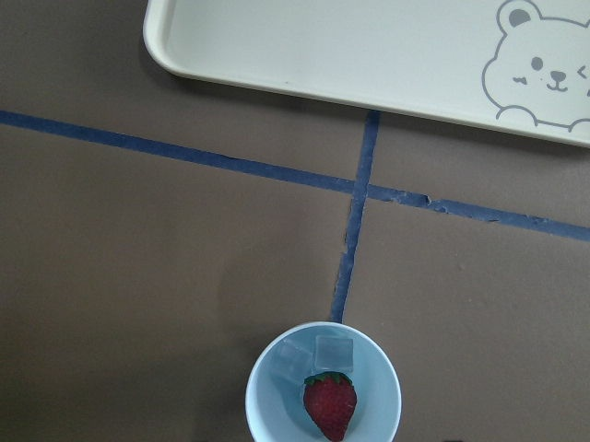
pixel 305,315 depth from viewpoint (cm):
29.6
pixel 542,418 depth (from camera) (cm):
29.2
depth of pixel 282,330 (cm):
29.6
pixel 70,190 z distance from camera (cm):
30.3
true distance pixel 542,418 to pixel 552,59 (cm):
25.8
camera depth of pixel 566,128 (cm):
31.2
